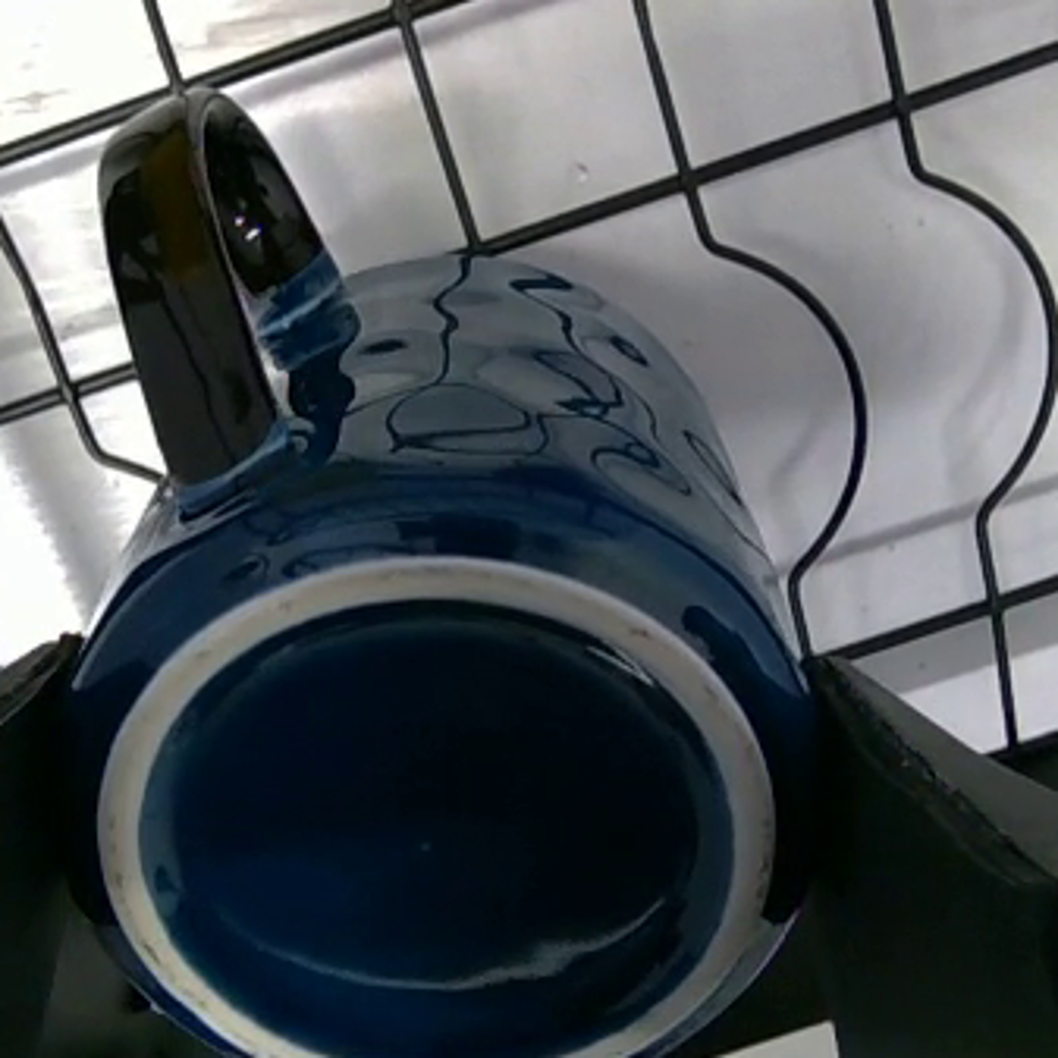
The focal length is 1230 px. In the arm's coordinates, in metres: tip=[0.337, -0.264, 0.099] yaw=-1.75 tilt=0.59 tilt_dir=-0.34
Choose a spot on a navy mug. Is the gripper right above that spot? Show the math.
Navy mug: pixel (441, 714)
Going straight down, the gripper lands at: (455, 678)
Offset right in the image ≈ -0.003 m
Offset up in the image ≈ 0.011 m, ignoring height (the point only appears below the landing spot because of the viewpoint)
Image right, in the arm's axes = (cos(yaw), sin(yaw)) = (cos(-1.75), sin(-1.75)) = (-0.178, -0.984)
Image up, in the arm's axes = (-sin(yaw), cos(yaw)) = (0.984, -0.178)
Move = offset right × image right + offset up × image up = -0.003 × (-0.178, -0.984) + 0.011 × (0.984, -0.178) = (0.011, 0.001) m
Goal = tip + move = (0.337, -0.264) + (0.011, 0.001) = (0.348, -0.263) m
Distance to move = √(0.011² + 0.001²) = 0.011 m
Lined up (within 0.02 m)? 0.011 < 0.02, so yes
